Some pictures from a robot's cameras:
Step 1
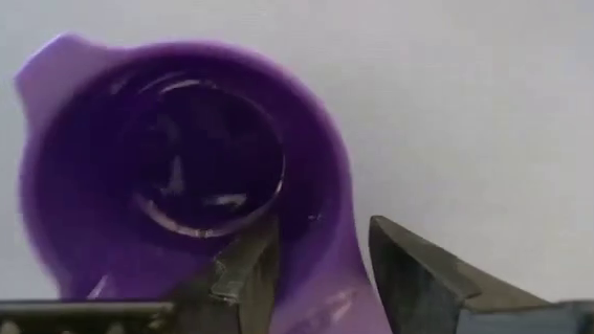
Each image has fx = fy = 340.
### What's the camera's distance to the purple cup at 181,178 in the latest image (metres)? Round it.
0.13 m

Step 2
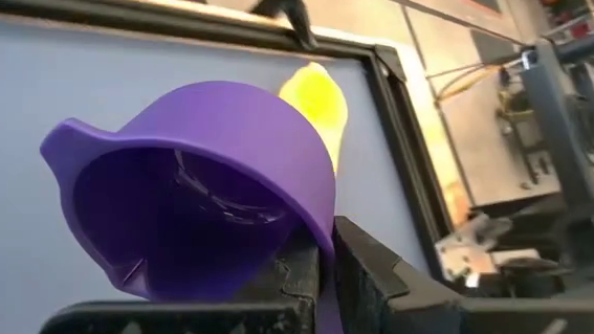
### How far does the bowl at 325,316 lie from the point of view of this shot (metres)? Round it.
0.09 m

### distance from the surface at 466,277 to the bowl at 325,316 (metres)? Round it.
0.45 m

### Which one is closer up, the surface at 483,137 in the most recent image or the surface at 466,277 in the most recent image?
The surface at 466,277 in the most recent image

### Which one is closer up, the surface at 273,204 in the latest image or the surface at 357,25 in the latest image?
The surface at 273,204 in the latest image

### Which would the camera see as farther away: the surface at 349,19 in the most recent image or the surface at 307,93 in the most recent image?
The surface at 349,19 in the most recent image

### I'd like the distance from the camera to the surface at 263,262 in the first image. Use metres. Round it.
0.08 m

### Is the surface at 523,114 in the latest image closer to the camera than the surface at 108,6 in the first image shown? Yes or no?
No

